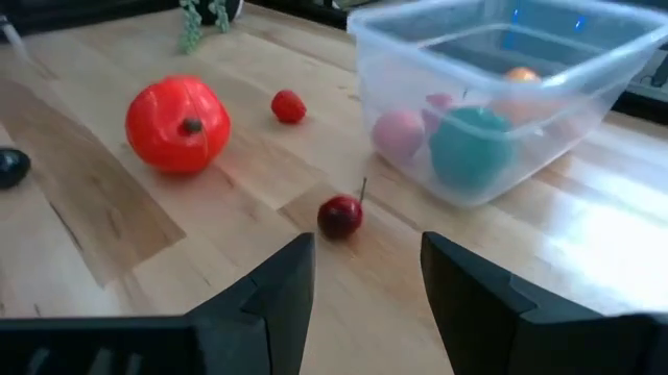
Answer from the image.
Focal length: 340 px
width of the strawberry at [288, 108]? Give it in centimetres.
2.6 cm
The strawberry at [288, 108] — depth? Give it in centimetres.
25.8 cm
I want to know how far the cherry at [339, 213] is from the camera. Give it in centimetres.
16.8 cm
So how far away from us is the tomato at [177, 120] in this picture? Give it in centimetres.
18.9 cm
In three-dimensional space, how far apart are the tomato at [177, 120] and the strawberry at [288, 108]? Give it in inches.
3.5 in
